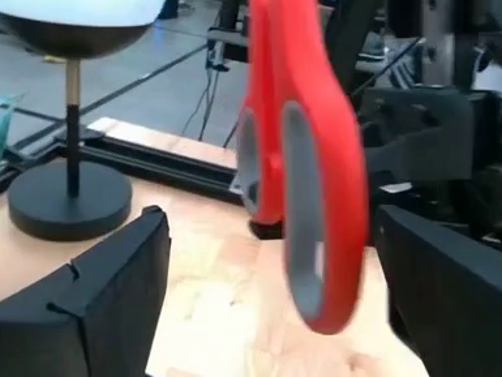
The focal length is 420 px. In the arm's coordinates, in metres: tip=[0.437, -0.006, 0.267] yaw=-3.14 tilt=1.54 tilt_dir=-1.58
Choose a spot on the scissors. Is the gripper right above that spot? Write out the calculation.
Scissors: at (305, 155)
Going straight down, the gripper lands at: (270, 220)
Gap right in the image ≈ 0.005 m
Gap up in the image ≈ 0.000 m
Image right, in the arm's axes = (cos(yaw), sin(yaw)) = (cos(-3.14), sin(-3.14)) = (-1.000, -0.002)
Image up, in the arm's axes = (-sin(yaw), cos(yaw)) = (0.002, -1.000)
Move = gap right × image right + gap up × image up = 0.005 × (-1.000, -0.002) + 0.000 × (0.002, -1.000) = (-0.005, 0.000) m
Goal = tip + move = (0.437, -0.006) + (-0.005, 0.000) = (0.432, -0.006) m
Length of the move = √((-0.005)² + 0.000²) = 0.005 m
Lined up (within 0.02 m)? 0.005 < 0.02, so yes
